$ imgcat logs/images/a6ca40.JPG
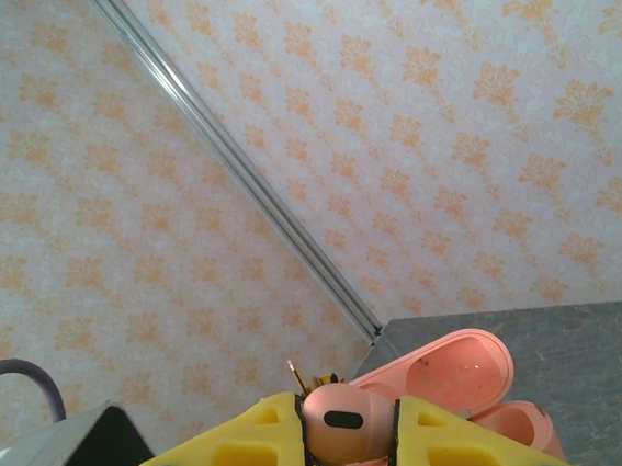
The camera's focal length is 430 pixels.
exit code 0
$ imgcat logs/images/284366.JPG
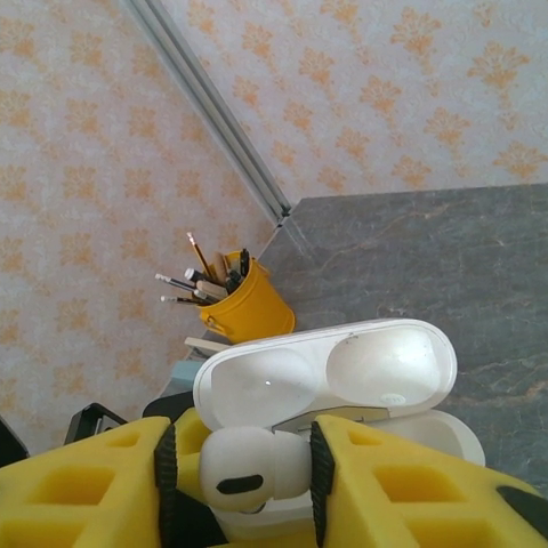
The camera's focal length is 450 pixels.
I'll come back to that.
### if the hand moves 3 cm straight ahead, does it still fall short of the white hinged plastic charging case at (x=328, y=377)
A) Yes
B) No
B

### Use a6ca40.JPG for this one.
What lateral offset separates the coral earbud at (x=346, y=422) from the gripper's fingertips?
0.2 cm left.

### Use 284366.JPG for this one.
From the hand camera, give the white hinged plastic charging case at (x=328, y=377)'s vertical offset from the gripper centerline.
0.5 cm up.

